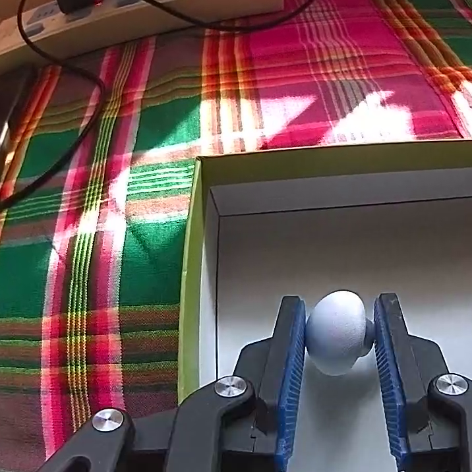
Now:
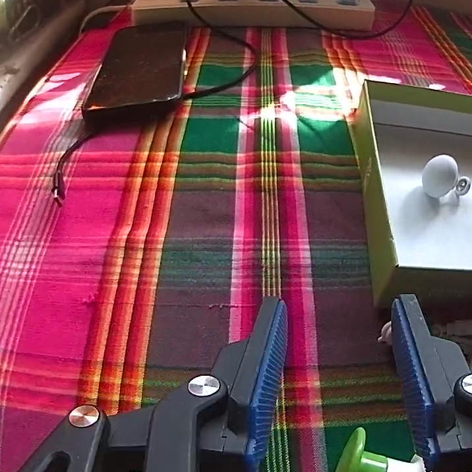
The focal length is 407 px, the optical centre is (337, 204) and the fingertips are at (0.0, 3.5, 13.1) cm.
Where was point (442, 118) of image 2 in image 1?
[361, 186]
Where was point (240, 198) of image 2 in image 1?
[46, 404]
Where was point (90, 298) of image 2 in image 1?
out of view
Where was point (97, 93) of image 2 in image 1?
out of view
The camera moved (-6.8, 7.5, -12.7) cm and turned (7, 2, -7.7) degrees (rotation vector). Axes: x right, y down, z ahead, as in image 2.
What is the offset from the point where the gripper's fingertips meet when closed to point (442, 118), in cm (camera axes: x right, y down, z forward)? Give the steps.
Match in image 1: (361, 186)
Lens distortion: small
Without the rotation = (361, 186) rotated by (-7, -2, 7.7) degrees = (346, 238)
Disparity in y = 238 - 118 = 120 px
Pixels from centre = 238 - 204 = 34 px
Depth = (focal length × move down - pixels from centre × move ahead) / disparity = (407 × 7.5 - 34 × (-12.7)) / 120 = (3052.5 - (-431.8)) / 120 = 3484.3 / 120 = 29.0 cm
Right of the camera ≈ 7.8 cm
Down from the camera ≈ -6.4 cm
Offset = (right, down, depth) - fingertips = (7.8, -6.4, 29.0) - (0.0, 3.5, 13.1) = (7.8, -9.9, 15.9) cm
If I closed now, would that point be between the fingertips? no
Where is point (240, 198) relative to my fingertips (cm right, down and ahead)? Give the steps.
Match in image 1: (46, 404)
Lens distortion: too large to triangulate
Depth by eye ≈ 22.3 cm
Right of the camera = (x - centre x) × depth / focal length = (240 - 337) × 22.3 / 407 = -5.3 cm
Down from the camera = (y - centre y) × depth / focal length = (198 - 204) × 22.3 / 407 = -0.3 cm
Offset = (right, down, depth) - fingertips = (-5.3, -0.3, 22.3) - (0.0, 3.5, 13.1) = (-5.3, -3.8, 9.2) cm
If I closed now, would that point be between the fingertips? no
